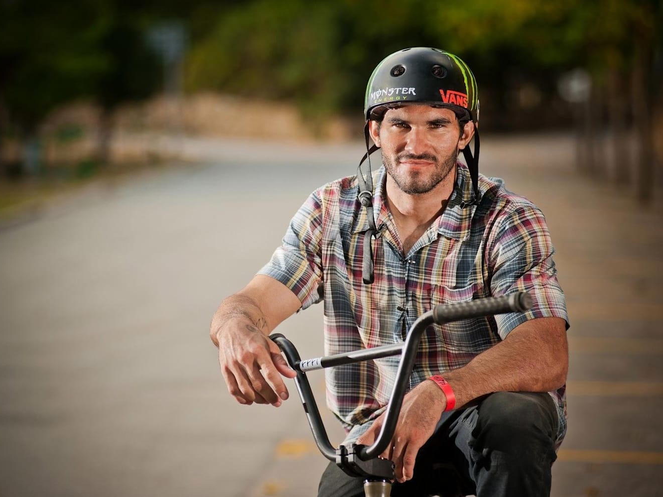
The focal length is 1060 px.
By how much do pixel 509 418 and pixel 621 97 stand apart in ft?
81.5

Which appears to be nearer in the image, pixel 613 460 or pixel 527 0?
pixel 613 460

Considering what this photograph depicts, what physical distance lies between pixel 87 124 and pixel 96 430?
64771 mm

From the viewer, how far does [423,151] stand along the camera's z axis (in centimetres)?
302

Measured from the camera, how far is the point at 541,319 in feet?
9.26

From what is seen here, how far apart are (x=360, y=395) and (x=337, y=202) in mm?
594

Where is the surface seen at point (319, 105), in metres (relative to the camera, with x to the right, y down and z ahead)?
(-0.65, -7.42, 54.84)

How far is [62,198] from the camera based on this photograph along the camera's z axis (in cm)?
2273

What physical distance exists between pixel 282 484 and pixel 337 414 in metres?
2.17

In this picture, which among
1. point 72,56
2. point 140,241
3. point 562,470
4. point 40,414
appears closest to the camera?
point 562,470

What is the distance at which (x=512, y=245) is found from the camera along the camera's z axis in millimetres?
2908

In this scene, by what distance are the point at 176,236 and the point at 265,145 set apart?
37.1 metres

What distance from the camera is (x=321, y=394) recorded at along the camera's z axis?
6.94m

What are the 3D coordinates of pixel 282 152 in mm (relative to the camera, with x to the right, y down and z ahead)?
(-2089, -4125, 45136)

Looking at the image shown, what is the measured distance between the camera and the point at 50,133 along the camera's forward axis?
41910 mm

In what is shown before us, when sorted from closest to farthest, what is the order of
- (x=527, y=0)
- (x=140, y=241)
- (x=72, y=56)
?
(x=140, y=241)
(x=527, y=0)
(x=72, y=56)

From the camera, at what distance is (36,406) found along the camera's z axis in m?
6.69

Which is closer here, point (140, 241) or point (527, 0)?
point (140, 241)

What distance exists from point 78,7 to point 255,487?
26.8 m

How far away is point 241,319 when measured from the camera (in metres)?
2.81

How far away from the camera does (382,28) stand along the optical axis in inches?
2000

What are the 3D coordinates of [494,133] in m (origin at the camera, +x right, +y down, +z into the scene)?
(8.57, -6.05, 55.47)

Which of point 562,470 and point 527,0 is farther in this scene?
point 527,0
